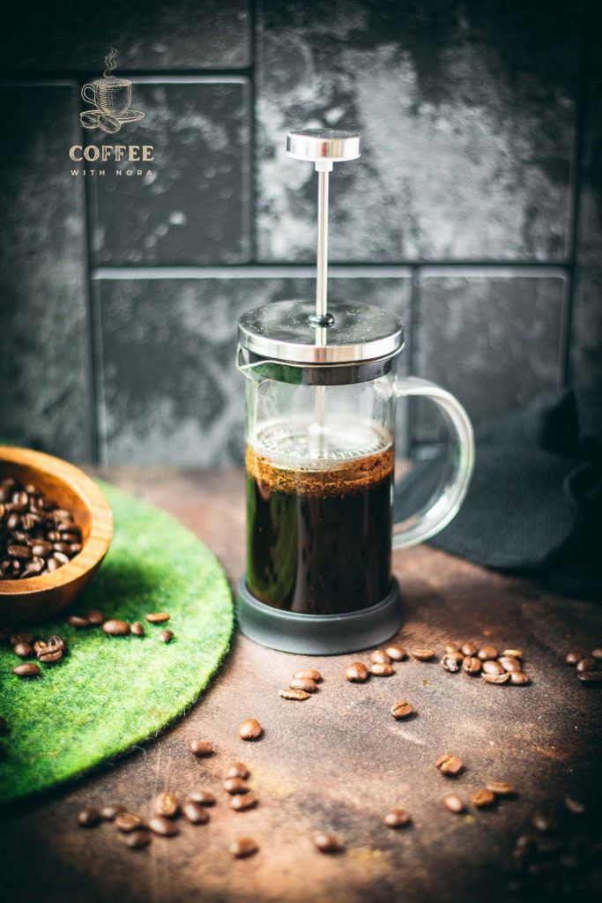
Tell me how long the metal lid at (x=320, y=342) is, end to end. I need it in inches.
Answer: 3.0 in.
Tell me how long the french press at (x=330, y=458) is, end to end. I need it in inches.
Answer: 9.9 in.
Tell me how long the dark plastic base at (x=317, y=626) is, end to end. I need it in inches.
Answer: 3.1 in.
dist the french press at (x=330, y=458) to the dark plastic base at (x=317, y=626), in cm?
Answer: 8.5 cm.
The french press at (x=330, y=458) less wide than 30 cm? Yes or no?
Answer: Yes.
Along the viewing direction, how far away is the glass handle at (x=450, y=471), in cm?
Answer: 81.7 cm.
